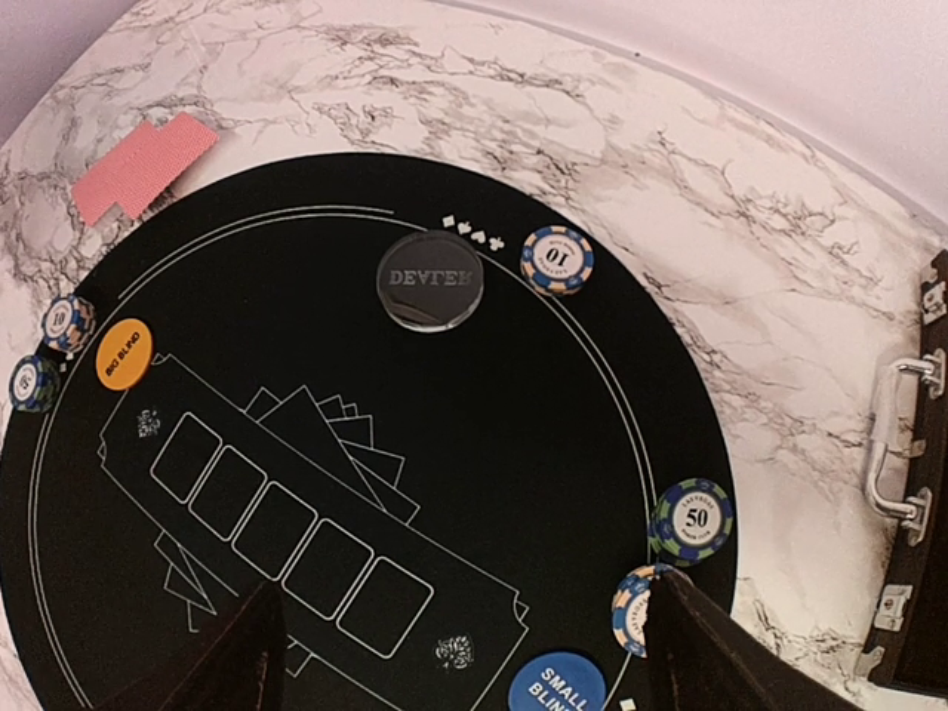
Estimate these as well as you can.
(1) In a horizontally flipped print of this photo, which half, left or right, should you tell a friend to check for the metal handle?
Solution: left
(2) To decrease the gap between the metal handle and the blue button at (557, 685) by moving only the metal handle, do I sweep it left or right in the image?
Solution: left
